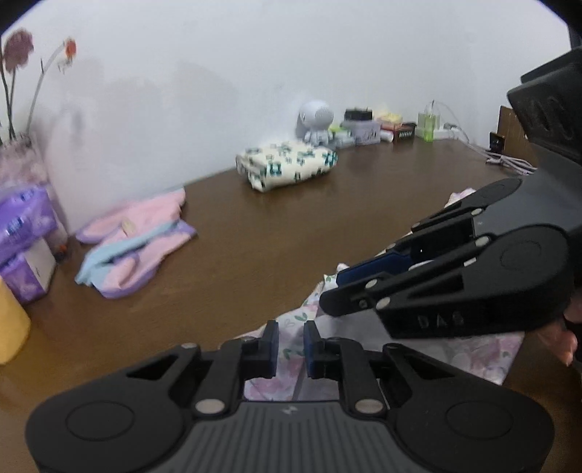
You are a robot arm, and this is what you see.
From this vantage point, how far off is the spot at (336, 418)? I need it in inches. about 2.1 inches
Find the distance between the spot at (292, 84) and the camera. I need it in inches. about 22.5 inches
From the camera, how far is the spot at (145, 265)? I need it in inches. about 11.5 inches
If I drew a straight line from the spot at (336, 418) to the spot at (292, 84), how long would it be? I need it in inches. about 27.8 inches
